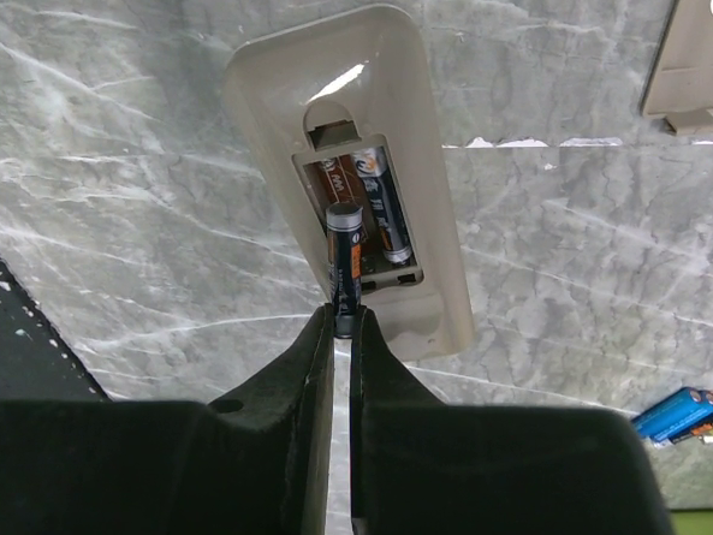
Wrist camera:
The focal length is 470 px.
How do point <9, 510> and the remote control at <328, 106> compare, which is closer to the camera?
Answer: point <9, 510>
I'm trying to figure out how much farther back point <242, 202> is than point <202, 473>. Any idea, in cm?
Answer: 12.1 cm
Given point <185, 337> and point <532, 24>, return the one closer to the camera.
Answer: point <532, 24>
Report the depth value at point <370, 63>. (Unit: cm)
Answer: 10.3 cm
